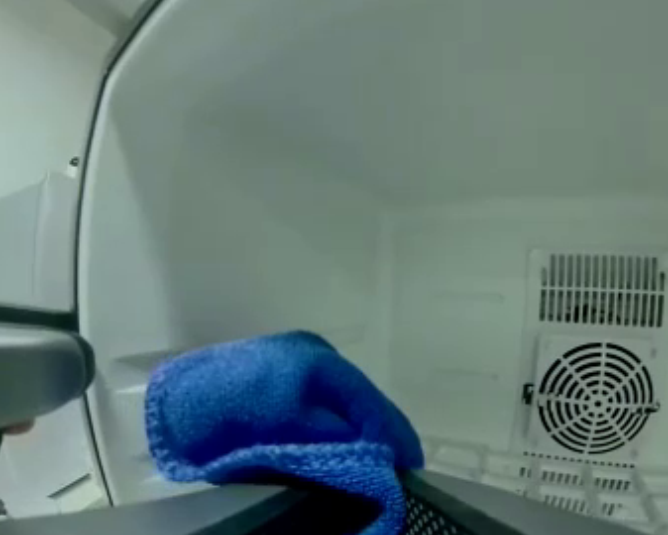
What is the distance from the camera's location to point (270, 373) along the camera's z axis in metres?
0.090

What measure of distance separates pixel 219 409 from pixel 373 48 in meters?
0.120

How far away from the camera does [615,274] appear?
15.2cm

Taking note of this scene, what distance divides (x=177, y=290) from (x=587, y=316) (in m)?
0.240

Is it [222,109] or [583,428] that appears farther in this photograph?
[583,428]

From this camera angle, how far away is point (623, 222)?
0.496ft

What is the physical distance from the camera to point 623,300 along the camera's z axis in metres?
0.147

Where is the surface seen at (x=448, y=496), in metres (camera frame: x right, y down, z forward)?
(0.031, 0.064, 0.065)

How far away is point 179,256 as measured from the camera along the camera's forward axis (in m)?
0.120

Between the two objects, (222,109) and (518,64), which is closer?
(518,64)

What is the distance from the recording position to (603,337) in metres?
0.149

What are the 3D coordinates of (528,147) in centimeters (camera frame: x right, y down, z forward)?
(9.0, -6.1, 12.4)

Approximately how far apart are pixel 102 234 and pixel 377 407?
11.5cm

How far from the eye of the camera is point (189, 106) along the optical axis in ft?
0.348

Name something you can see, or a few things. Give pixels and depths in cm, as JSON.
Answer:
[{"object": "cloth", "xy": [276, 413], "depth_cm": 8.5}]

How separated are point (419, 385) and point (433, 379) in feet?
0.043

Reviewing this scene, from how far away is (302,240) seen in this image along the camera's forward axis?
0.590 feet

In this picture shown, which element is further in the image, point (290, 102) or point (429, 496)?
point (290, 102)
